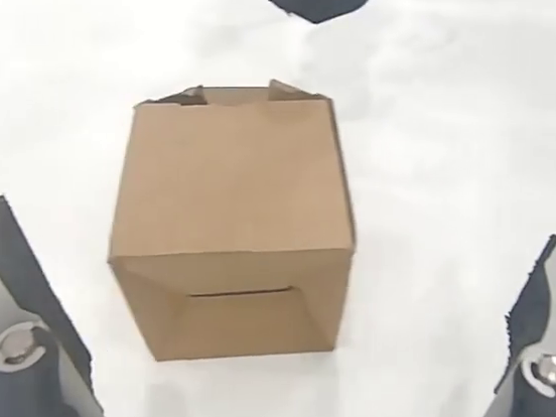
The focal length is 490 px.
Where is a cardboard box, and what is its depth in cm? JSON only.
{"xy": [233, 238], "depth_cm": 15.8}
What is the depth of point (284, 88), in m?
0.209
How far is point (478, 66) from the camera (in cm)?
36.7
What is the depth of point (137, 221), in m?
0.161
